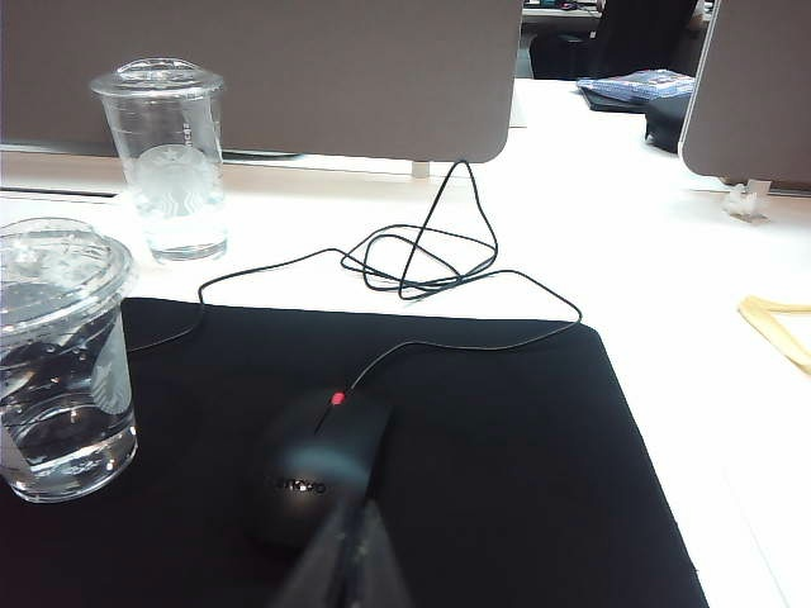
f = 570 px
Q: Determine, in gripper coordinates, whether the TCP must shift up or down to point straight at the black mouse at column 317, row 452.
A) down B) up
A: A
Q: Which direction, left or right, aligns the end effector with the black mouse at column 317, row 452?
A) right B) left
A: B
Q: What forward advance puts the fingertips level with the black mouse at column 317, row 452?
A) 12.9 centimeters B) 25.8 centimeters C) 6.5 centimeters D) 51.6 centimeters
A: A
